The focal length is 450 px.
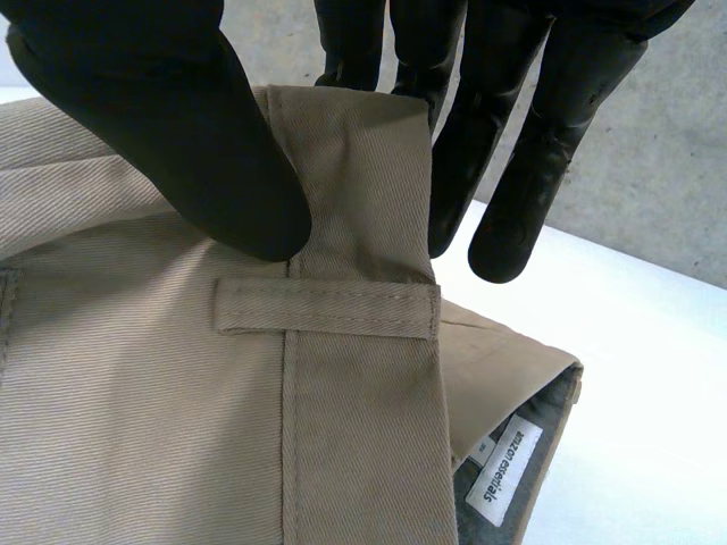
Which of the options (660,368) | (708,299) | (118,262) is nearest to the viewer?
(118,262)

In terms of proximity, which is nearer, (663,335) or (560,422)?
(560,422)

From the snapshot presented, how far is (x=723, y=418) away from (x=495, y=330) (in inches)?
6.88

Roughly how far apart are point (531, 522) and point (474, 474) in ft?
0.099

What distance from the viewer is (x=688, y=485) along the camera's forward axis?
0.232m

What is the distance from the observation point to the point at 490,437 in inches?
9.00

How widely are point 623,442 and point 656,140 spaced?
1.428 ft

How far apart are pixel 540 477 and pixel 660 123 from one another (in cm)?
49.6

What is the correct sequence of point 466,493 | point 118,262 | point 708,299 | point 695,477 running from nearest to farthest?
point 118,262, point 466,493, point 695,477, point 708,299

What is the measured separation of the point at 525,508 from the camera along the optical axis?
0.199 m

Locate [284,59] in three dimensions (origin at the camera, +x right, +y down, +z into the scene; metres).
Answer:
(-0.122, -0.340, 0.724)

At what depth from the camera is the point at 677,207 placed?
0.548 m

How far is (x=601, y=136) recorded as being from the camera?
560mm

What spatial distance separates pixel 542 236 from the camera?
578 mm

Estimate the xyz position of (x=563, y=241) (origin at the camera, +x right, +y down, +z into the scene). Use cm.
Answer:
(26.5, -3.6, 57.8)

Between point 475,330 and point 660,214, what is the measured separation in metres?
0.447

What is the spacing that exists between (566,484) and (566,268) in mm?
323

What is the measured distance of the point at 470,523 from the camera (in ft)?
0.608

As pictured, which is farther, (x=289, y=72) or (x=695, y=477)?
(x=289, y=72)

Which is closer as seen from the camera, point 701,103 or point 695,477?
point 695,477

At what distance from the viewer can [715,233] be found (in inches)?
21.23

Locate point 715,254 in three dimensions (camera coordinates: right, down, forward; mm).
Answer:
(439, -17, 547)

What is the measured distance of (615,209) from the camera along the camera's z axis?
58.0 centimetres
